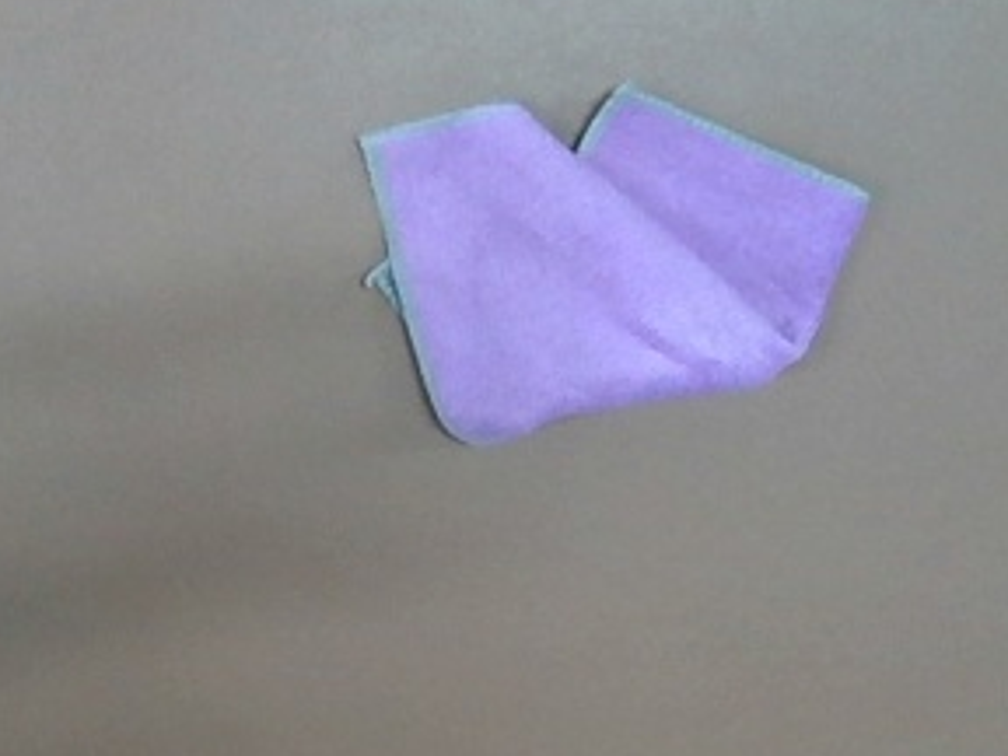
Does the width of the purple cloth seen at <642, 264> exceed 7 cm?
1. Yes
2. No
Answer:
1
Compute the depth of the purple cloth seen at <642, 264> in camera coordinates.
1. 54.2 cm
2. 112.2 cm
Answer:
1
